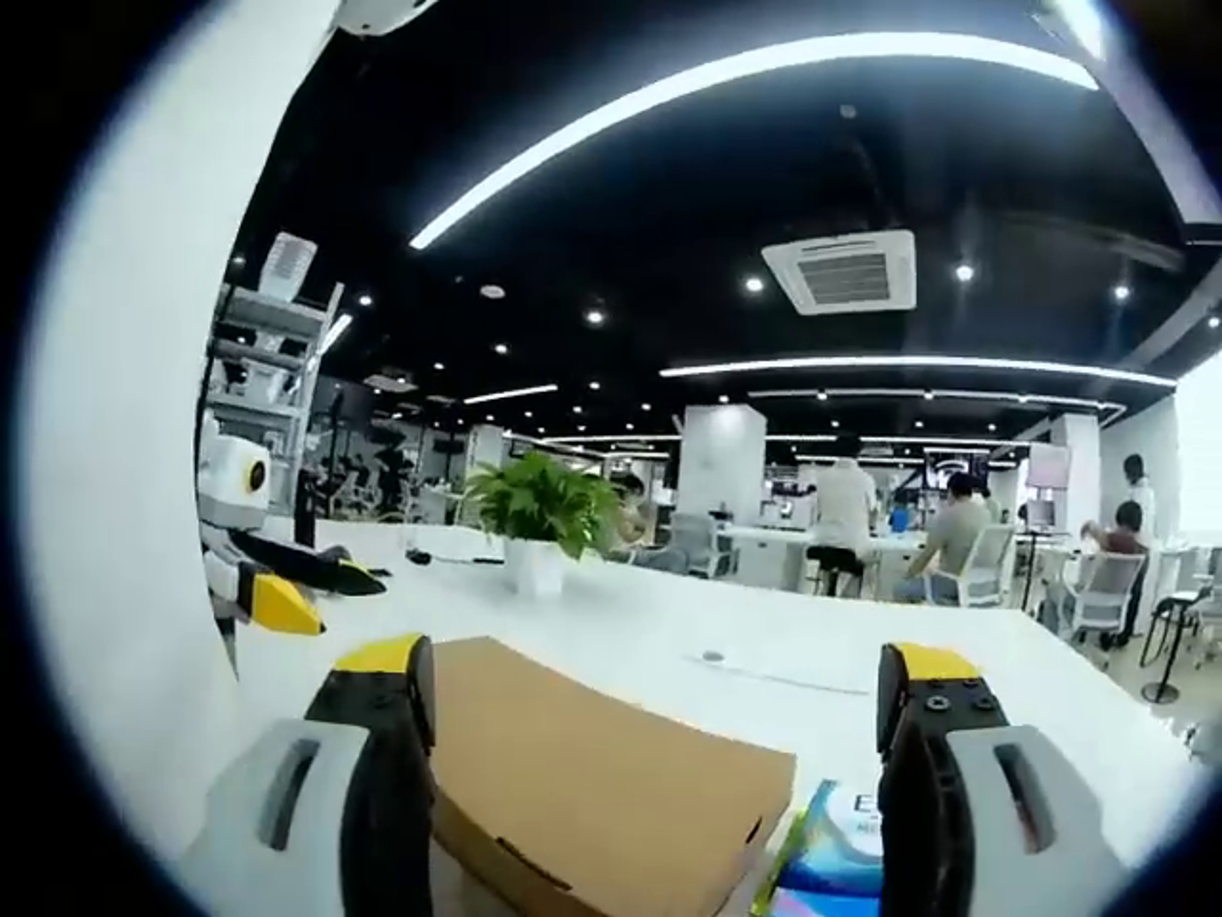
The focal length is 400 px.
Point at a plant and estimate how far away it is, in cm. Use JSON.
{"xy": [531, 497], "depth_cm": 79.2}
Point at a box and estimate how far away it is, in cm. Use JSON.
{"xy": [583, 803], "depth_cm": 13.9}
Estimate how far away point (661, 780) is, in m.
0.162
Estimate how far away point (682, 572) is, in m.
3.076
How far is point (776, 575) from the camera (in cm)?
310.5
